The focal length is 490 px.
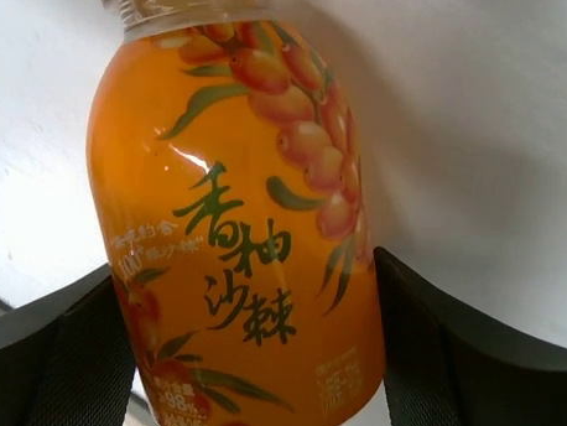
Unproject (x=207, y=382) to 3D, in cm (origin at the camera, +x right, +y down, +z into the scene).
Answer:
(-1.6, 3.5, 10.0)

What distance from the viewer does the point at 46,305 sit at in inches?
3.88

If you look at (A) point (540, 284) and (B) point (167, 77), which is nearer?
(B) point (167, 77)

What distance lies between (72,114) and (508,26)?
141 millimetres

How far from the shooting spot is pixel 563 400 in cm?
4.7

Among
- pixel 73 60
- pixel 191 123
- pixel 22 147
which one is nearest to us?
pixel 191 123

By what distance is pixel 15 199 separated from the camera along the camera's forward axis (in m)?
0.21

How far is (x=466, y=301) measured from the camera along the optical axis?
0.14 m

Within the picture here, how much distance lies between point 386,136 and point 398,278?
0.04 metres

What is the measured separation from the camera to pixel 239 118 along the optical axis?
3.63 inches

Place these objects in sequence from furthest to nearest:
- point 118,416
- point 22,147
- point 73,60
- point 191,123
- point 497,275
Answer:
1. point 22,147
2. point 73,60
3. point 497,275
4. point 118,416
5. point 191,123

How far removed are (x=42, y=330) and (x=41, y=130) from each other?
0.12 metres

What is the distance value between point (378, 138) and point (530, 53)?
41 mm

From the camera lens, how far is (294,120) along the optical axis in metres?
0.10

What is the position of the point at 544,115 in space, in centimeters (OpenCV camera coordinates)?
(6.1, -2.3, 11.2)

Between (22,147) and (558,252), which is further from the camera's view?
(22,147)

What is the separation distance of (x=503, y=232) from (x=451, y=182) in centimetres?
1.9

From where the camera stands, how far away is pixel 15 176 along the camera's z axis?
20.1cm

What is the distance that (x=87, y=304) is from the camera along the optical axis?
0.329 ft

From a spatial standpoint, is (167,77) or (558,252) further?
(558,252)

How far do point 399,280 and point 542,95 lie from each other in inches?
2.11

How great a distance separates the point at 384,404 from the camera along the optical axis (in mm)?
114

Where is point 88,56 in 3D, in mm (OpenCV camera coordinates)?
(-64, -51, 156)
